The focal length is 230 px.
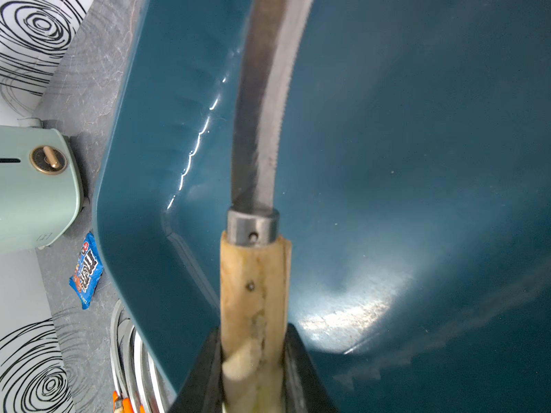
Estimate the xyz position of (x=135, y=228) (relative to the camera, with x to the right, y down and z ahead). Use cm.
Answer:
(-13.1, 1.9, 20.3)

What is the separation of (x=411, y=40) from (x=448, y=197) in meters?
0.078

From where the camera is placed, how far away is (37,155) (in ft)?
0.887

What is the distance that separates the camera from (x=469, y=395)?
112 millimetres

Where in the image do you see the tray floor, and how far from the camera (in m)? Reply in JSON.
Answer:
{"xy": [428, 178], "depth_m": 0.132}

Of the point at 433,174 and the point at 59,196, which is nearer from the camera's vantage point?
the point at 433,174

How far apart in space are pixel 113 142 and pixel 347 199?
0.167 meters

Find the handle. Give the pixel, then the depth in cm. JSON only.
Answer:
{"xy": [254, 286], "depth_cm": 6.6}

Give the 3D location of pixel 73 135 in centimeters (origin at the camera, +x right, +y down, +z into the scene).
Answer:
(-31.3, -10.3, 32.7)

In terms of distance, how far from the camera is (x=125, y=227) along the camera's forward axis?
0.646 feet

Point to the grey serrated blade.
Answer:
[256, 125]

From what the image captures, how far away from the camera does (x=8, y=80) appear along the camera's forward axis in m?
0.358

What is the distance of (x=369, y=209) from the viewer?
14.7 centimetres

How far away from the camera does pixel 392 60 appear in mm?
131

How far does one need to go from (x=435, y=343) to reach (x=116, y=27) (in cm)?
39.3

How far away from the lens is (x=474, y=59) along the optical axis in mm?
118

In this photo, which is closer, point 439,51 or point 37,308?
point 439,51

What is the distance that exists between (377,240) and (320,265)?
0.040 meters

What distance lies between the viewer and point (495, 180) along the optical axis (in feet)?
0.396

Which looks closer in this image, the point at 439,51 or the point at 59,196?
the point at 439,51
